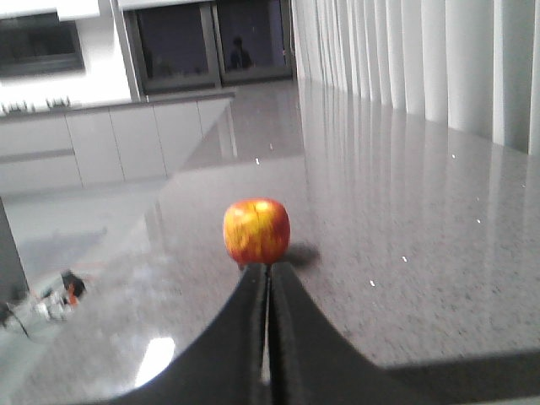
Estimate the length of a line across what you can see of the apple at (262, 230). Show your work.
Physical size ~ 6.9 cm
Endpoints: (224, 233), (290, 229)
Apparent size = sqrt((290 - 224)**2 + (233 - 229)**2) = 66 px
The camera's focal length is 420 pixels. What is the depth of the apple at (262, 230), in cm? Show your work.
Depth = focal length * physical size / apparent size = 420 * 6.9 / 66 = 43.9 cm
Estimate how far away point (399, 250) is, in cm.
44.3
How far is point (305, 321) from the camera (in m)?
0.087
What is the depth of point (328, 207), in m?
0.593
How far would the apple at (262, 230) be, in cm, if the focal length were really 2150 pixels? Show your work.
Depth = focal length * physical size / apparent size = 2150 * 6.9 / 66 = 224.8 cm
